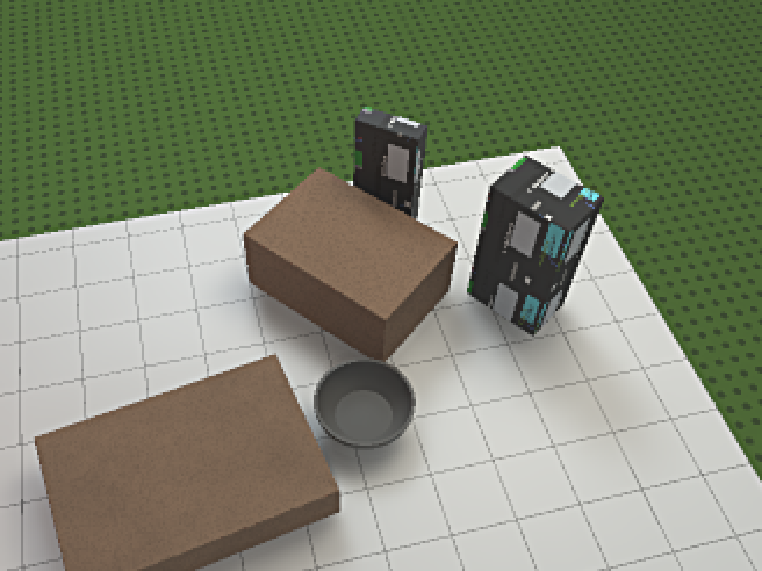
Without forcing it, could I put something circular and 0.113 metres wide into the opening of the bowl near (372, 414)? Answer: No
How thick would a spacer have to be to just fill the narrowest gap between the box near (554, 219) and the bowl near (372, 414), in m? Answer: 0.130 metres
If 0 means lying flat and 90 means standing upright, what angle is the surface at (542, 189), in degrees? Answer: 0 degrees
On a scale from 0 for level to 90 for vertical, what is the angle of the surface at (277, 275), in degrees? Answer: 90 degrees
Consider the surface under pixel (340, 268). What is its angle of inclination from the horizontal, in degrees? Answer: 0 degrees
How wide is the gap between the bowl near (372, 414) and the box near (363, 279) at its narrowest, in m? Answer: 0.014 metres
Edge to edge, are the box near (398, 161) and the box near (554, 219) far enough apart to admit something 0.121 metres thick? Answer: No
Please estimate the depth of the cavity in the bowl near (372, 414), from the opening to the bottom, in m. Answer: 0.024 metres
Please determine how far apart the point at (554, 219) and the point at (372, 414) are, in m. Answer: 0.221 metres
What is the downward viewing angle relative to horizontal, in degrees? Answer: 50 degrees
